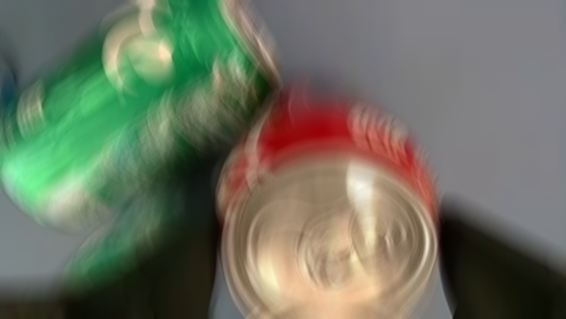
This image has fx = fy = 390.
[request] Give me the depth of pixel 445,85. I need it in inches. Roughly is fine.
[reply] 8
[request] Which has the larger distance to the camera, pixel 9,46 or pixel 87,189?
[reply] pixel 9,46
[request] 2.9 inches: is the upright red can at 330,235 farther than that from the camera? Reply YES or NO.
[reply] YES
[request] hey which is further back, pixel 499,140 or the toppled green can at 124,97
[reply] pixel 499,140
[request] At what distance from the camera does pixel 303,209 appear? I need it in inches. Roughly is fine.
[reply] 4
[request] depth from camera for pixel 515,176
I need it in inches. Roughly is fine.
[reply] 8
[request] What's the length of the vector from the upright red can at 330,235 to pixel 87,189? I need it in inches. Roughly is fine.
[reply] 4
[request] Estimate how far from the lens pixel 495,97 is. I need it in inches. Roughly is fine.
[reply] 8
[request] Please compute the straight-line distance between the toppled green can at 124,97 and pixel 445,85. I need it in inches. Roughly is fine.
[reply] 6
